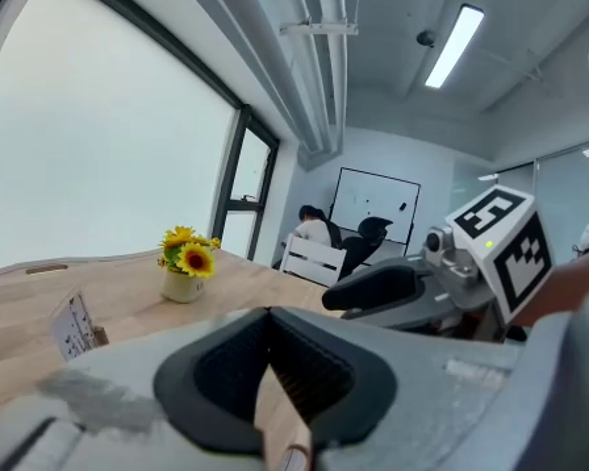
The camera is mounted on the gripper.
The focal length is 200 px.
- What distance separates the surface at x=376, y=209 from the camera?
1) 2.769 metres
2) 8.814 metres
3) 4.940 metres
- 1
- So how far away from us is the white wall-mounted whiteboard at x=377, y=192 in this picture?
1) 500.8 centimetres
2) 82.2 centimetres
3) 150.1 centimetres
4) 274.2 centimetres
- 4
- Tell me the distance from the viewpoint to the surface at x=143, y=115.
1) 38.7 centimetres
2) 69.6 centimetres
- 2
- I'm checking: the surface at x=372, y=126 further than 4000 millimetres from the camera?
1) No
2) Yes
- 1
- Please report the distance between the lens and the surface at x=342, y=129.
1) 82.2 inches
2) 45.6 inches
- 1
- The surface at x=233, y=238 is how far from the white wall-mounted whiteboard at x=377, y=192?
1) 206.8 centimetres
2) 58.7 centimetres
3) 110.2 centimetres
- 1
